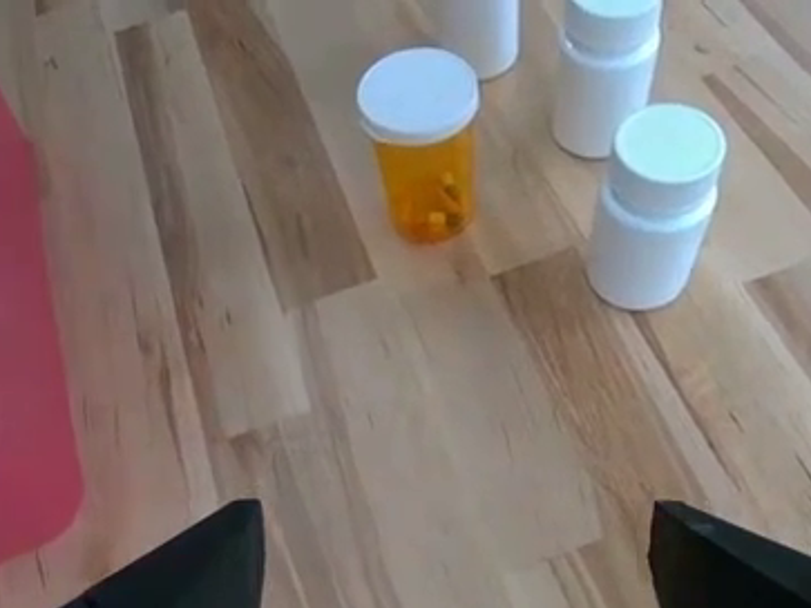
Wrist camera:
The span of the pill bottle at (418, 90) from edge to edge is 38 mm.
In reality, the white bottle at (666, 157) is 37 mm wide.
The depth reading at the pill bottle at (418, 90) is 267 mm.
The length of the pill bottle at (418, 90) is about 75 mm.
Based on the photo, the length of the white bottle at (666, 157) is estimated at 75 mm.
